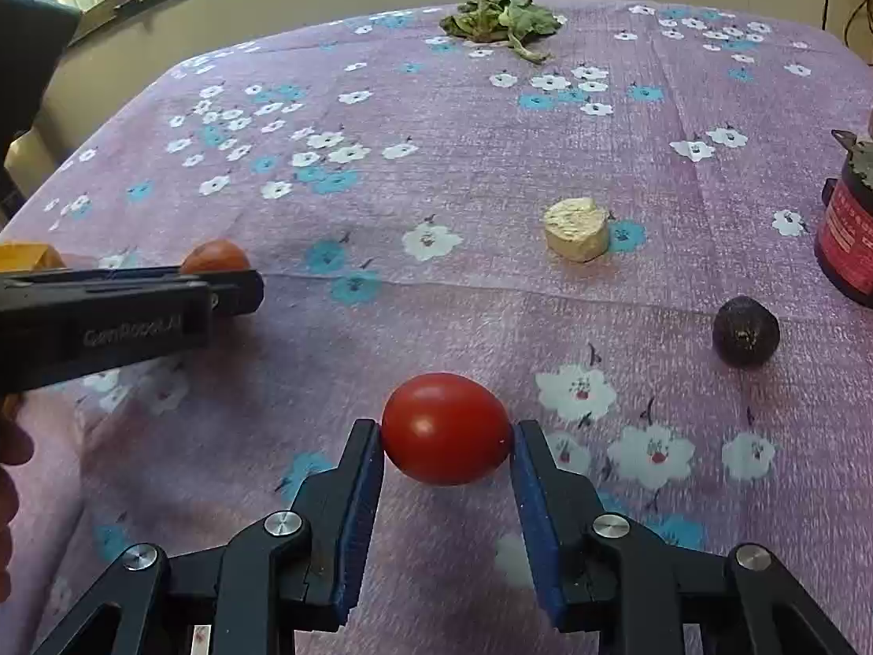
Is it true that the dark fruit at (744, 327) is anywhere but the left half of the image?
yes
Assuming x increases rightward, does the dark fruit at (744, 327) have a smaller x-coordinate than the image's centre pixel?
no
